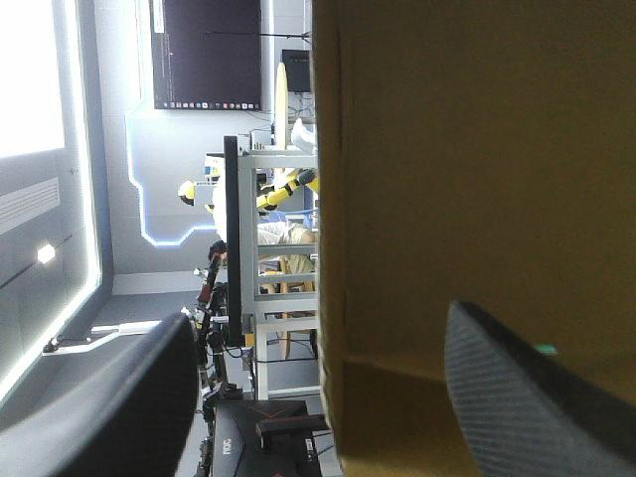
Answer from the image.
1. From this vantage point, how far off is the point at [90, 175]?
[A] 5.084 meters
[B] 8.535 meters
A
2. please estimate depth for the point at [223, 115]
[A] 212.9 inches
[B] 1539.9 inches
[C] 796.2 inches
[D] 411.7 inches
A
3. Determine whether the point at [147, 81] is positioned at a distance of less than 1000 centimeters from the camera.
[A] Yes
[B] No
A
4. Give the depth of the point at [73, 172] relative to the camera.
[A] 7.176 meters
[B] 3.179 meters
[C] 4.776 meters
C
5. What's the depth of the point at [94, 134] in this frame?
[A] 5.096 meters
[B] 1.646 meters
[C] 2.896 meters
A
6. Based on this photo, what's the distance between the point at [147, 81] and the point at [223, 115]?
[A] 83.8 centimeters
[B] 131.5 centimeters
A
